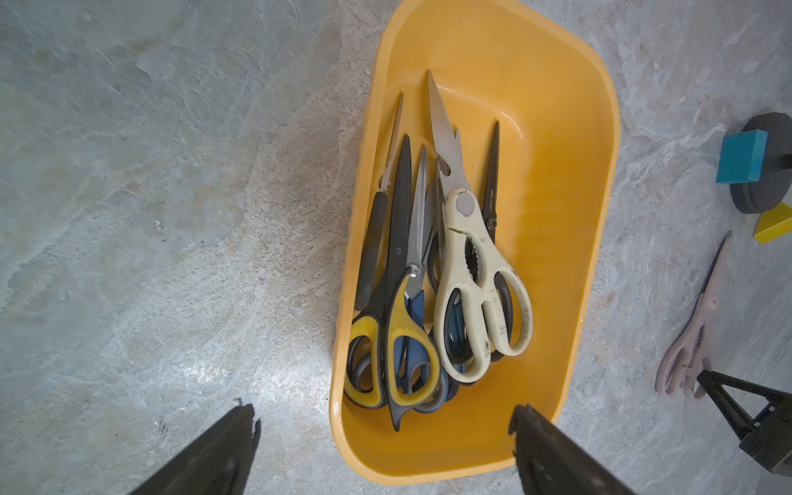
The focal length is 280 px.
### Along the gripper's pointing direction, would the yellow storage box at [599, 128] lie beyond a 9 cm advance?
Yep

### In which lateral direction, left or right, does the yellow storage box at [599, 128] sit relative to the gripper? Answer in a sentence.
For alignment with the yellow storage box at [599, 128], the direction of travel is right.

